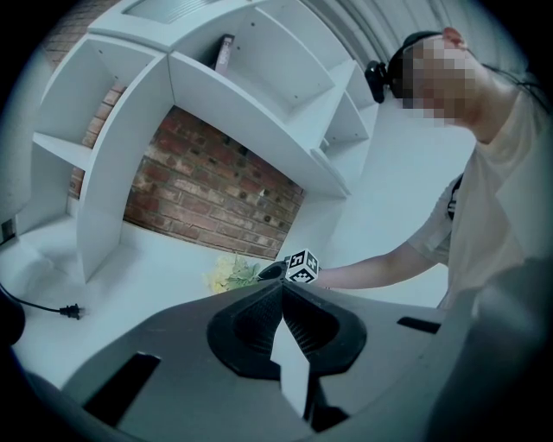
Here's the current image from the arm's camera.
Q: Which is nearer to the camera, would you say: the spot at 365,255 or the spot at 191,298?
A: The spot at 191,298
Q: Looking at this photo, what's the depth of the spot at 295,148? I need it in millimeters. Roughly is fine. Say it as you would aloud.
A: Three hundred twenty-four millimetres
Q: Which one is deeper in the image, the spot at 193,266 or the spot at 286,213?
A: The spot at 286,213
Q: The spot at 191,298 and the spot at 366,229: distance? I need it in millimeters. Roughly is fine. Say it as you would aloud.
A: Eight hundred eighty-nine millimetres
